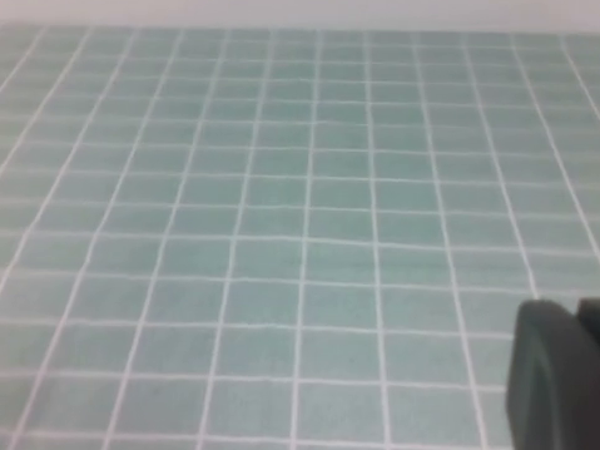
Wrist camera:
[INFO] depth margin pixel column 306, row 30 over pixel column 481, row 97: 12 cm
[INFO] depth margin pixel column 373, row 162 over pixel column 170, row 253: 9 cm
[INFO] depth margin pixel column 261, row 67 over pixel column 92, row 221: 20 cm
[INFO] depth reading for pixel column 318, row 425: 40 cm
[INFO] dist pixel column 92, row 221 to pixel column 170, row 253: 7 cm
